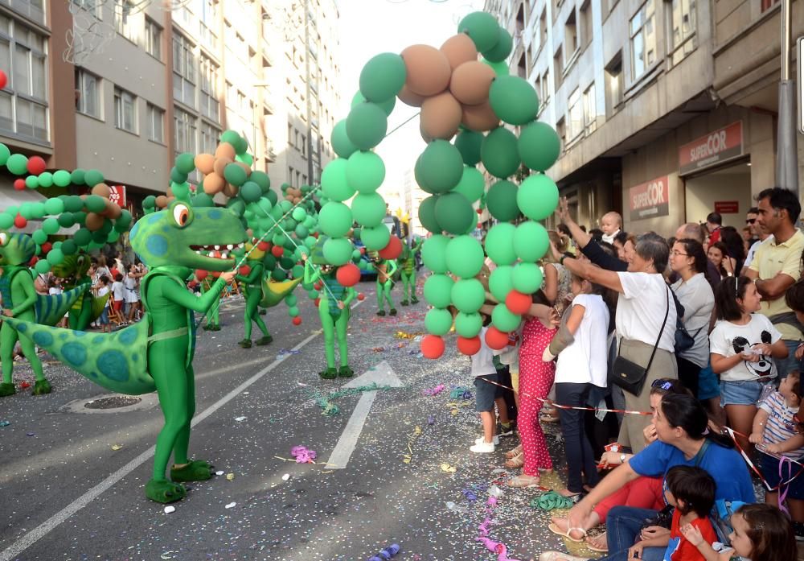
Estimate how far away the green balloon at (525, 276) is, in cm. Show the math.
Opposite edges: (511, 278), (543, 278)
Actual size ≈ 18.1 cm
Apparent size = 543 - 511 = 32 px
Focal length ≈ 620 px
Distance from the camera = focal length · actual size / apparent size = 620 · 18.1 / 32 = 350.7 cm
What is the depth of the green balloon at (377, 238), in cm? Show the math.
Opposite edges: (360, 236), (390, 236)
Actual size ≈ 18.4 cm
Apparent size = 390 - 360 = 30 px
Distance from the camera = focal length · actual size / apparent size = 620 · 18.4 / 30 = 380.3 cm
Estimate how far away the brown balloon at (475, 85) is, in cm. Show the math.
Opposite edges: (450, 77), (495, 77)
Actual size ≈ 26.1 cm
Apparent size = 495 - 450 = 45 px
Distance from the camera = focal length · actual size / apparent size = 620 · 26.1 / 45 = 359.6 cm
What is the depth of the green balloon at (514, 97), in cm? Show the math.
Opposite edges: (514, 75), (514, 125)
Actual size ≈ 28.7 cm
Apparent size = 125 - 75 = 50 px
Distance from the camera = focal length · actual size / apparent size = 620 · 28.7 / 50 = 355.9 cm
